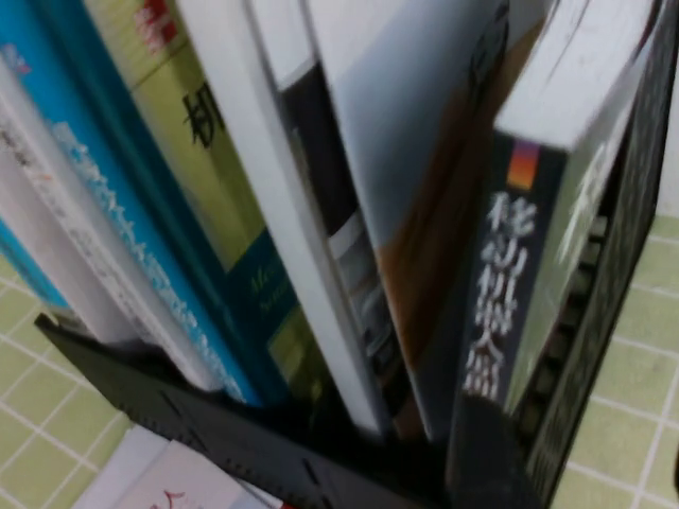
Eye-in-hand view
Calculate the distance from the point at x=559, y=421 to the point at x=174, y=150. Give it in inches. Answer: ~7.6 in
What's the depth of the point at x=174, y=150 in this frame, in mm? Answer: Estimated at 196 mm.
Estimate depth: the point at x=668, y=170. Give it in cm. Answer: Roughly 37.8 cm from the viewpoint.
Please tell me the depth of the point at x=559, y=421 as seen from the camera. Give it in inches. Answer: Around 10.8 in.
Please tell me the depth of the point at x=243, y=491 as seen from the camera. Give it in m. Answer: 0.346 m from the camera.
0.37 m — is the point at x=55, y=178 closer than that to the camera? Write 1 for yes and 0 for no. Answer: 1
